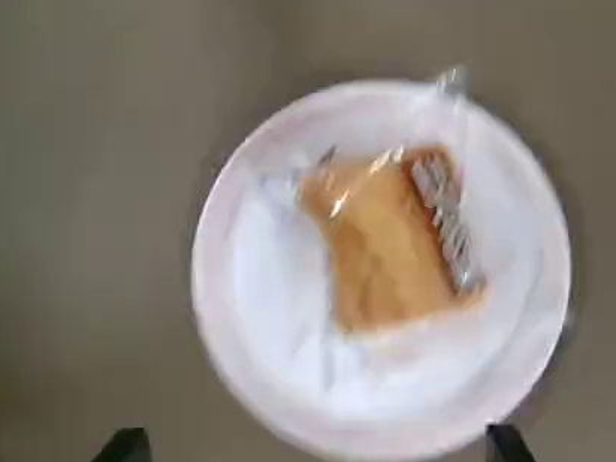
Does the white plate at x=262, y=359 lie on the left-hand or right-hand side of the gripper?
left
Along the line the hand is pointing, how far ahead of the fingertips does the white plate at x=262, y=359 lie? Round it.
roughly 14cm
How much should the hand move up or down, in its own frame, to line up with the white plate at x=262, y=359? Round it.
down: 3cm
